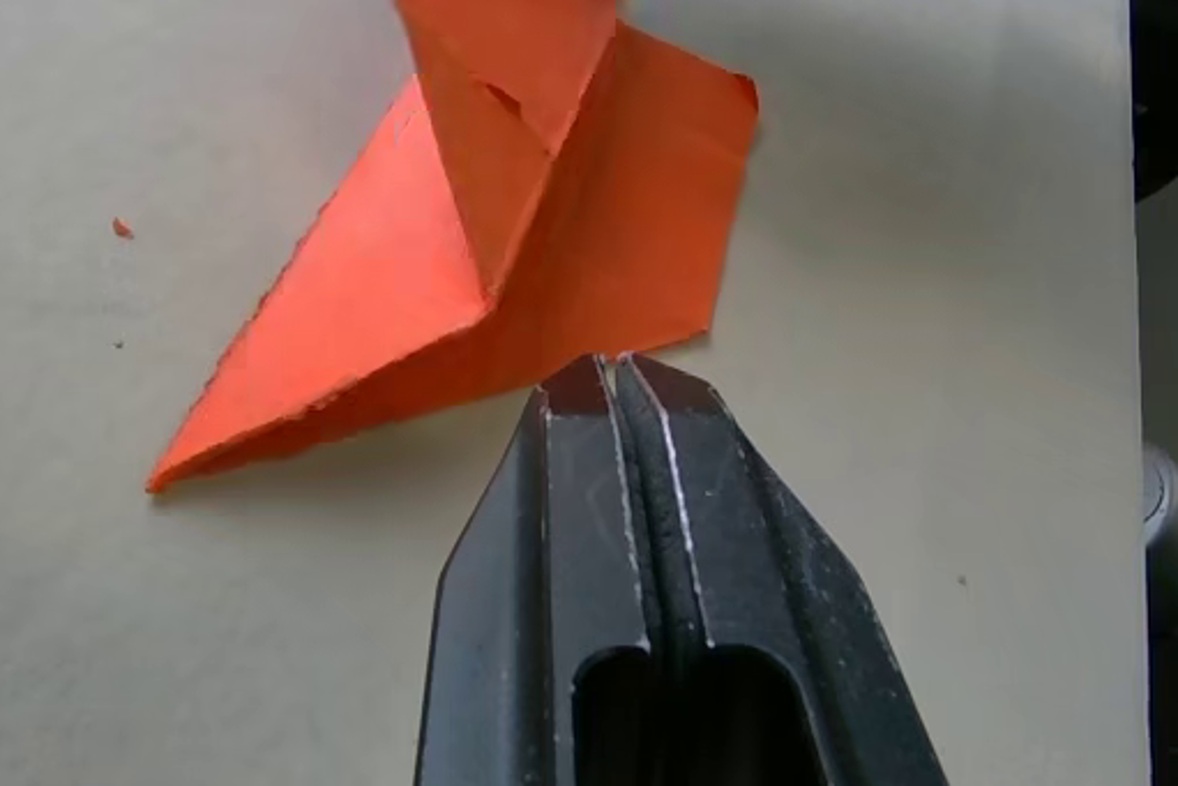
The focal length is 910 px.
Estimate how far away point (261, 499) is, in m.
0.13
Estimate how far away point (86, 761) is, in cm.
11.0
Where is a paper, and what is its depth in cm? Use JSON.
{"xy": [529, 217], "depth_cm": 15.3}
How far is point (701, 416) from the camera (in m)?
0.07
